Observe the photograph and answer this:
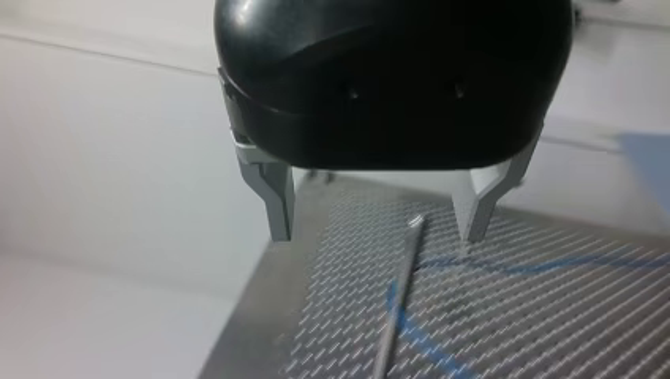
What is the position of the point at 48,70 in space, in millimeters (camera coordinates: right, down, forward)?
(-764, -351, 1257)

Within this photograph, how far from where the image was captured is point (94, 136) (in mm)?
1322

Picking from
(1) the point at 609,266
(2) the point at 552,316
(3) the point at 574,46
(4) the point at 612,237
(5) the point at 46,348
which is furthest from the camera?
(3) the point at 574,46

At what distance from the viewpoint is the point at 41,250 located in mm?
1504

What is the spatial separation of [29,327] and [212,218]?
54.1 centimetres

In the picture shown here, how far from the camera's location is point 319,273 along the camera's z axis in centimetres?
50.8

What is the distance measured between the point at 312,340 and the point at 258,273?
10.8cm

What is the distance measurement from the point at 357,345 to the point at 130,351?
1.032 m

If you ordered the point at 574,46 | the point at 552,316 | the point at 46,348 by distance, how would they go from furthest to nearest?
1. the point at 574,46
2. the point at 46,348
3. the point at 552,316

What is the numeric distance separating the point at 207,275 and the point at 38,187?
0.550m

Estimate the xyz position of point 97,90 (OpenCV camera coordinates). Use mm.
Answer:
(-639, -299, 1267)

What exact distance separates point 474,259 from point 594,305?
13.9cm

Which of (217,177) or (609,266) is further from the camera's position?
(217,177)

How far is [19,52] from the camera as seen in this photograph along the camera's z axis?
124.6cm

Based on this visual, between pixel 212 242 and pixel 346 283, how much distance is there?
3.317 feet

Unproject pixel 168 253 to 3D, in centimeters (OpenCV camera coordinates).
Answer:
(-52.4, 14.9, 146.5)

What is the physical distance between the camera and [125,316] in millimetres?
1355

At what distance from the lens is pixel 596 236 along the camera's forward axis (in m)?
0.741

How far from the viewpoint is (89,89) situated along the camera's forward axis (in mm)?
1268

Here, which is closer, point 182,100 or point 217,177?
point 182,100

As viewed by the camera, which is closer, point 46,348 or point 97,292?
point 46,348

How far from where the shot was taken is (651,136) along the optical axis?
1.236 metres

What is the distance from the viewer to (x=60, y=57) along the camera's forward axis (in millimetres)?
1242
